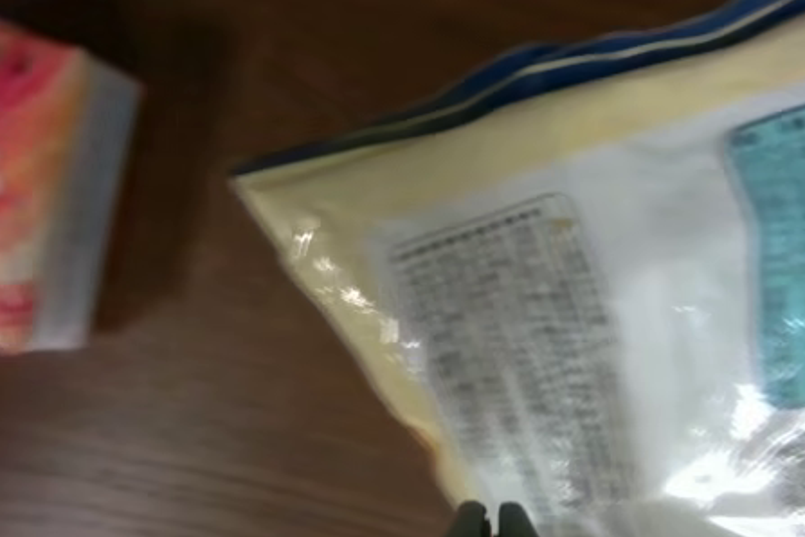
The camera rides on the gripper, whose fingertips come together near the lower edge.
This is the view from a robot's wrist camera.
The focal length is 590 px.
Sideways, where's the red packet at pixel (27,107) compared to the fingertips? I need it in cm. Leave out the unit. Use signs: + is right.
-10.6
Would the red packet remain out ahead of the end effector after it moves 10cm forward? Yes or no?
no
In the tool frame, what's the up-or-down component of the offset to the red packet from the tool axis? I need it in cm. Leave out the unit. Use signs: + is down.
-6.0
